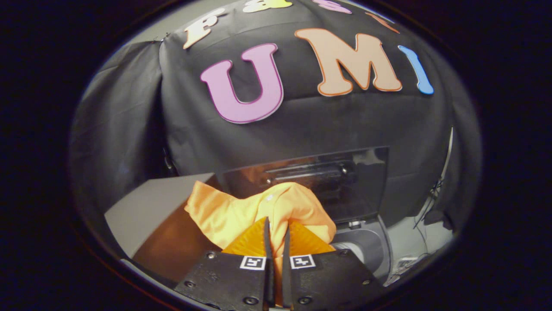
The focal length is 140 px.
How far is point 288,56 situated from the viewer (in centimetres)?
31.5

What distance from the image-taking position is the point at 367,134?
0.398 m

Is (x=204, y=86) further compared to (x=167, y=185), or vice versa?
(x=204, y=86)

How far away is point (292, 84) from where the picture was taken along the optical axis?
365 millimetres

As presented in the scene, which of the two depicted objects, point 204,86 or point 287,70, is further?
point 204,86

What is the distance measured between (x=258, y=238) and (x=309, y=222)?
57mm

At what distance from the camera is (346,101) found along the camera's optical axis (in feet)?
1.181

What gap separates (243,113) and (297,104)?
186mm

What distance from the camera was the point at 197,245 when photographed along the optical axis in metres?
0.183

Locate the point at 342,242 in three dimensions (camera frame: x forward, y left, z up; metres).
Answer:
(0.290, -0.171, -0.252)

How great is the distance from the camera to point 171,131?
21.29 inches

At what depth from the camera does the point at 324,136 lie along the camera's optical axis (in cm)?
43.4

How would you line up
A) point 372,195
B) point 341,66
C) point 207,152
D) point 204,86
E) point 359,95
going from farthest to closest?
point 207,152, point 204,86, point 359,95, point 341,66, point 372,195

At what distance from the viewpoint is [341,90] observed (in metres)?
0.344

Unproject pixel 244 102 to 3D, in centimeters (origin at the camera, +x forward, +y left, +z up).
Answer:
(43.0, 11.8, 22.8)

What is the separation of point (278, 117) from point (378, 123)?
0.340 meters

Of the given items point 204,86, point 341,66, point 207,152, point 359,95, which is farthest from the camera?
point 207,152

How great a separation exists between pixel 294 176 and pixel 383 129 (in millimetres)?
376

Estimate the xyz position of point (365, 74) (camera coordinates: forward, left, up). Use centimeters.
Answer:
(29.0, -26.6, 30.5)

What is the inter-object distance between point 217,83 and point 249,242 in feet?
1.776

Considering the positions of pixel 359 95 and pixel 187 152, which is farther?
pixel 187 152

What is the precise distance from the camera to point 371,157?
23.4 cm

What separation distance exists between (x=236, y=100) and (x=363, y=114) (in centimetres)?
42.3
